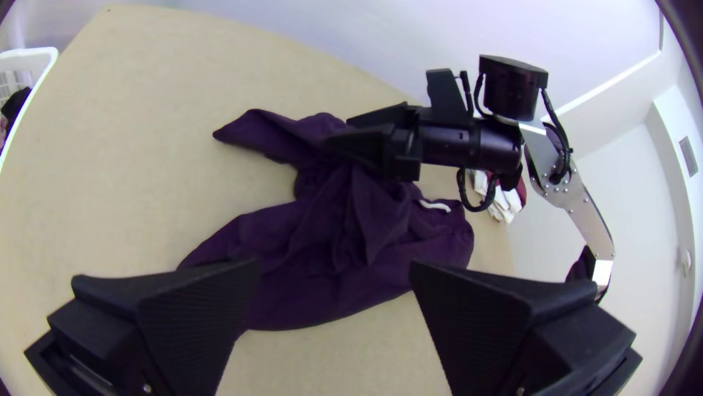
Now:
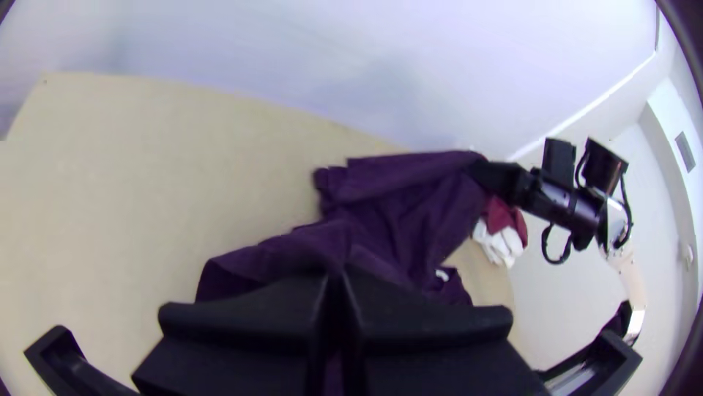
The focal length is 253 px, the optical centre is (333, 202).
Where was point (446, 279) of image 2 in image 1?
[448, 211]
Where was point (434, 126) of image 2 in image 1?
hidden
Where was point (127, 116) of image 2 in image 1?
[190, 37]
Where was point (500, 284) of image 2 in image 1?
[500, 240]
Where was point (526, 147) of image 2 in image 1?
hidden
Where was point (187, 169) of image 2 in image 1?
[240, 75]
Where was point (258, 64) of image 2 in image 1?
[297, 18]
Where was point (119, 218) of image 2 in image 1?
[181, 99]
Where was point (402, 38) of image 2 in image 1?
[416, 7]
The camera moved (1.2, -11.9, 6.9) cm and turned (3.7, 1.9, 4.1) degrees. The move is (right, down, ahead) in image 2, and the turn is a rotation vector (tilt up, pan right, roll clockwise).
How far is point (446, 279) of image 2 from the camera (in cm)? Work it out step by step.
Match in image 1: (448, 211)
Lens distortion: too large to triangulate
Depth by eye ≈ 44.7 cm
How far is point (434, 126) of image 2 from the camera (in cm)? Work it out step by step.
Match in image 1: hidden, so can't triangulate
Depth by eye ≈ 66.0 cm
